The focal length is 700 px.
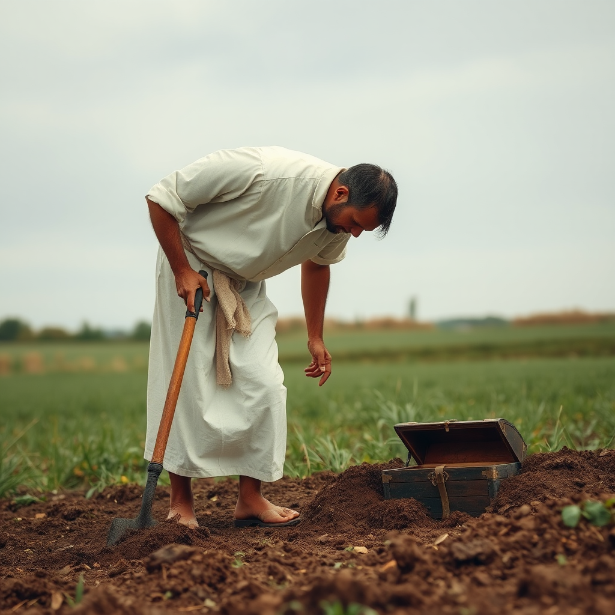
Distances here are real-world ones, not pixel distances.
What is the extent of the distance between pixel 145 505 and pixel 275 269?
1.26 metres

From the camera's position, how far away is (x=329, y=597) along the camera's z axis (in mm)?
1620

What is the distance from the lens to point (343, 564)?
88.4 inches

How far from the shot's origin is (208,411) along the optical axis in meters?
3.40

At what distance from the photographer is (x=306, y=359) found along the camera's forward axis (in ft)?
88.4

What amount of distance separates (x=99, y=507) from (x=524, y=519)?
2.78 meters

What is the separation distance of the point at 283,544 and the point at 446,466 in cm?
100

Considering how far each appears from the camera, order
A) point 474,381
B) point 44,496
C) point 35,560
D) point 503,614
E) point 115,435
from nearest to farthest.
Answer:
point 503,614 < point 35,560 < point 44,496 < point 115,435 < point 474,381

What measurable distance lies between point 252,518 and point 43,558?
960mm

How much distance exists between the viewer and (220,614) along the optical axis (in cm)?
175

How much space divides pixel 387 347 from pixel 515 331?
5.95 meters

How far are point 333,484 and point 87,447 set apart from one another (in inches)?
101

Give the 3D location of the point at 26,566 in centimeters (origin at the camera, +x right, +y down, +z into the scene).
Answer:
(-115, 106, 288)

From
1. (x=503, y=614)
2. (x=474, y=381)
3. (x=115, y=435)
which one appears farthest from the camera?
(x=474, y=381)

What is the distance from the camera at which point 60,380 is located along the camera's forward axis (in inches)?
855

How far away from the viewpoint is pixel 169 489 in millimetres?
4664

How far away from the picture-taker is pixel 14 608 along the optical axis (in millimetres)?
2088

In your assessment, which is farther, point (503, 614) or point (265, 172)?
point (265, 172)

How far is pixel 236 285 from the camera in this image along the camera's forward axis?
3.56m

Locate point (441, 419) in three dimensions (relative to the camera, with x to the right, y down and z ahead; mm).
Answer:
(871, 727, 4562)

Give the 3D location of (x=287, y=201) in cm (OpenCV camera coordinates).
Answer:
(-9, -50, 330)

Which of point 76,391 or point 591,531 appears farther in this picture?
point 76,391

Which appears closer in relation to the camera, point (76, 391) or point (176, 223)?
point (176, 223)
